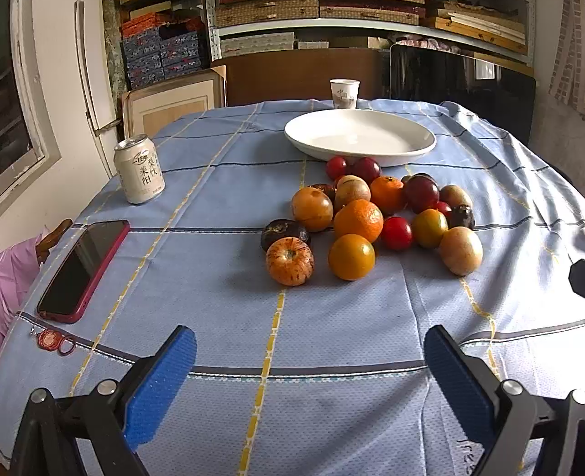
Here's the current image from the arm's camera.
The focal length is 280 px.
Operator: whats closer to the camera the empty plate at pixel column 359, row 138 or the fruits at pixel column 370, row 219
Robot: the fruits
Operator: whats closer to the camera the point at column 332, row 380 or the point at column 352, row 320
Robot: the point at column 332, row 380
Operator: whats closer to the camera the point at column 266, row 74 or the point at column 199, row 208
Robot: the point at column 199, row 208
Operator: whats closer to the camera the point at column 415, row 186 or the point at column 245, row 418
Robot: the point at column 245, row 418
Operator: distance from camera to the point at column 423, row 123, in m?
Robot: 0.583 m
